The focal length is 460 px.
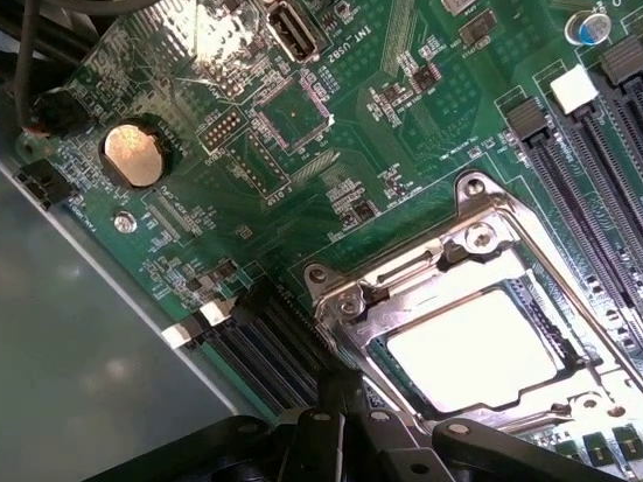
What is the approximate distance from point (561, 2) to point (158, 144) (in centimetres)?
11.1

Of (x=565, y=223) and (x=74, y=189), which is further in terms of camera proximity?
(x=74, y=189)

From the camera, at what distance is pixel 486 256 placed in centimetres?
13.2

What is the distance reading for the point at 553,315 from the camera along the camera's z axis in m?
0.139

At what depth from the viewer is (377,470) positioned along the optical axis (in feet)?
0.294

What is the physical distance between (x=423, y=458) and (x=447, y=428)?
0.018 metres

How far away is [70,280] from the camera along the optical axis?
0.151 meters

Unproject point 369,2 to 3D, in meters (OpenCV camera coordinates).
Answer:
(0.012, -0.058, 0.114)

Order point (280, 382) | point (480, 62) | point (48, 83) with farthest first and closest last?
point (280, 382) > point (48, 83) > point (480, 62)

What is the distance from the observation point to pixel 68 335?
0.467 feet

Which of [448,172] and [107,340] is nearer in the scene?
[448,172]

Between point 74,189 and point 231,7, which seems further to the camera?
point 74,189

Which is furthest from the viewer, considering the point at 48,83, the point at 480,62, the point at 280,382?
the point at 280,382

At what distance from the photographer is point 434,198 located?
134 mm

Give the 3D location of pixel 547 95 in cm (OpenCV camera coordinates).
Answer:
(5.6, -3.6, 11.6)

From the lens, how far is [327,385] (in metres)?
0.134

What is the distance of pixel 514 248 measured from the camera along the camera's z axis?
0.130 m

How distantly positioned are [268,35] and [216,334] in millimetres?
95

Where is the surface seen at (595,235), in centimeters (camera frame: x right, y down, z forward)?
(7.4, -0.1, 12.7)

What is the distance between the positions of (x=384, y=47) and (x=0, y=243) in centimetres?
12.8

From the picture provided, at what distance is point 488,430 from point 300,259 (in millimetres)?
75

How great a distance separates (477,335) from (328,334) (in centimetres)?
4.8

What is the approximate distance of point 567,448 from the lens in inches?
6.53
